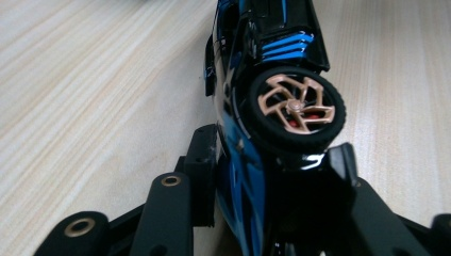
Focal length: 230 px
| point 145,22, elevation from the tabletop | 0.00m. |
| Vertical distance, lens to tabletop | 0.11m. |
